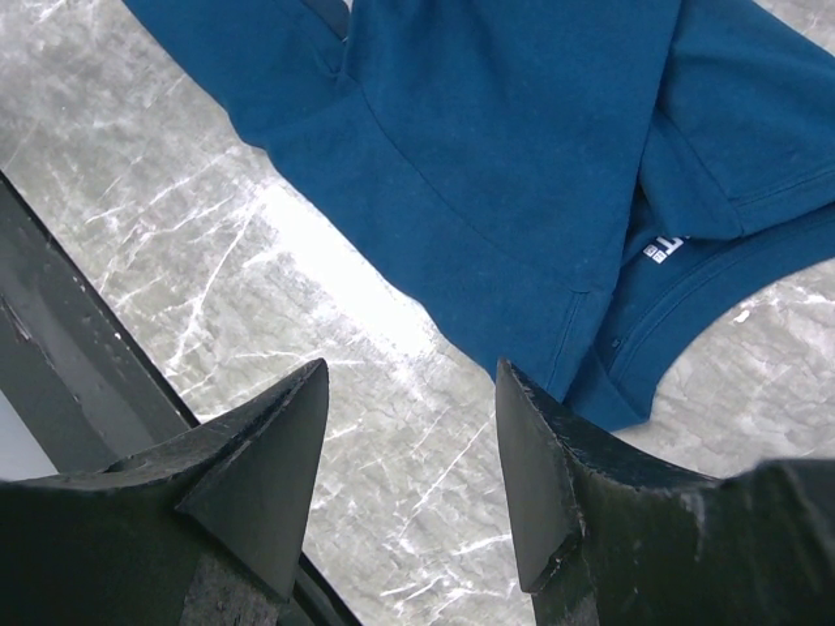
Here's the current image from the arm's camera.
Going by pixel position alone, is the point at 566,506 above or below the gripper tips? below
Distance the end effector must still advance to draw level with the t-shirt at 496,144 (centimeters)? 16 cm
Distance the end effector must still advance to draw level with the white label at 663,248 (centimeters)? 11 cm
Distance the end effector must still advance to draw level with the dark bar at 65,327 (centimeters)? 16 cm
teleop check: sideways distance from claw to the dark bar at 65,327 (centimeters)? left 28 cm
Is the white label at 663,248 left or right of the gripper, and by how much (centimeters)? right 13 cm
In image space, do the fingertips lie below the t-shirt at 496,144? yes
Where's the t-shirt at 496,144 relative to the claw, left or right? right
